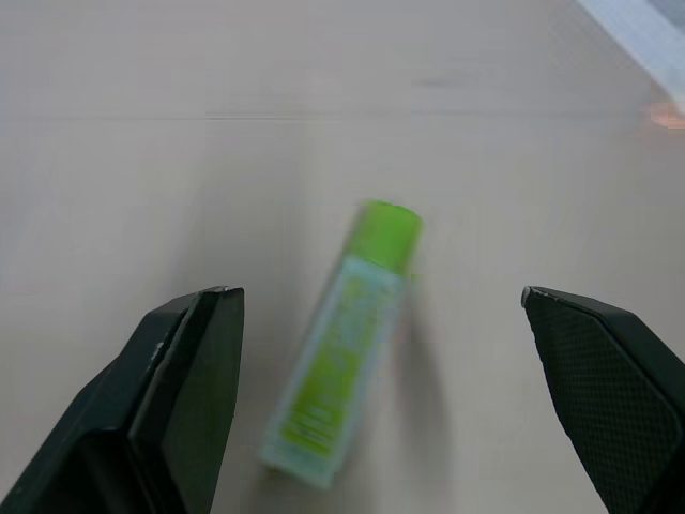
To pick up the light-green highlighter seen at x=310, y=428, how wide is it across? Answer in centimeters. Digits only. 2.7
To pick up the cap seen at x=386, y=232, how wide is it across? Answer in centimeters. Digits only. 2.8
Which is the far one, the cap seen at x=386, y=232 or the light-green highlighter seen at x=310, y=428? cap
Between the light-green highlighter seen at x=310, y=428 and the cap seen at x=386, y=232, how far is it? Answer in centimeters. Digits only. 8.5
